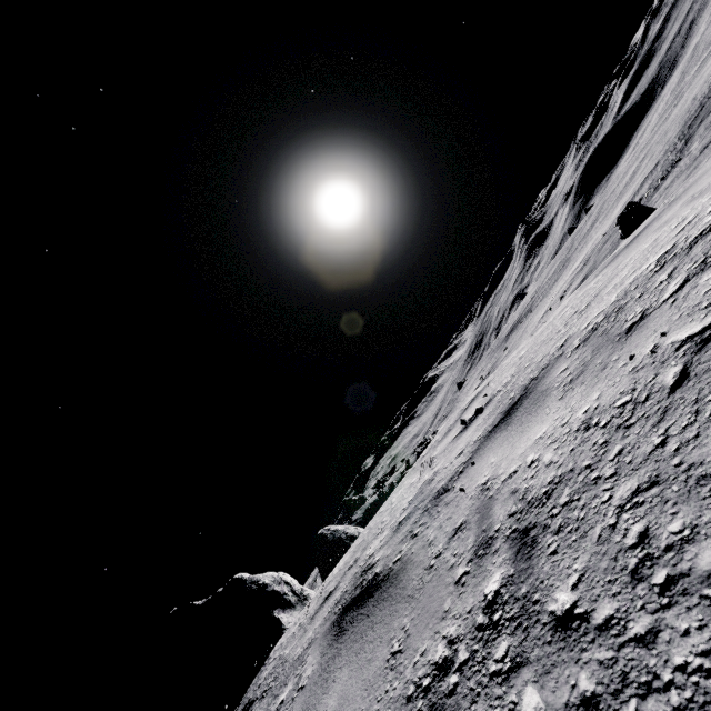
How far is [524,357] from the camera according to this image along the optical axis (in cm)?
357

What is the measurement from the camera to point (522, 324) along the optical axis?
38938 mm

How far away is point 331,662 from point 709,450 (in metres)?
2.29

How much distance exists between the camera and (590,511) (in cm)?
101

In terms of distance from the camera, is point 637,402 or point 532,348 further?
point 532,348

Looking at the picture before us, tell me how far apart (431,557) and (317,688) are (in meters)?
1.09

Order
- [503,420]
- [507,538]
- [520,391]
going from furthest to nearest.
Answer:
[520,391]
[503,420]
[507,538]

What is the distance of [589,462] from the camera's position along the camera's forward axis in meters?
1.17

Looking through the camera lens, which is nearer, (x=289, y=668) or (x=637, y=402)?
(x=637, y=402)

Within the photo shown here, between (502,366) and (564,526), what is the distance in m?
3.93

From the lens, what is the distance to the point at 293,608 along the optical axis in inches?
299

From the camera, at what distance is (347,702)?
1.58 m

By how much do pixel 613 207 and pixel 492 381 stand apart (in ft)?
108

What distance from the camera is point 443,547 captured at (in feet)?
5.82

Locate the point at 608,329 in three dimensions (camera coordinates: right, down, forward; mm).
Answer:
(1357, -140, 1908)

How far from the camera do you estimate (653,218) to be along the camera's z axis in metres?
3.58

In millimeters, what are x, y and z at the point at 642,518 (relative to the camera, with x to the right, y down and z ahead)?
(675, 382, 835)

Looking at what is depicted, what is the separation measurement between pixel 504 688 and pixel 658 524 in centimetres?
54

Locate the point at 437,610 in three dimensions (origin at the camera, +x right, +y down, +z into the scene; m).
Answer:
(0.32, 1.01, 1.41)

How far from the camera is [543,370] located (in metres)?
2.49

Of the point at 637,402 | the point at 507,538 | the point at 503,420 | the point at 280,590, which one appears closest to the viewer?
the point at 637,402

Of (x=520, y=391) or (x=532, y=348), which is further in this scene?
(x=532, y=348)

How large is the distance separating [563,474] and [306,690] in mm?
2165
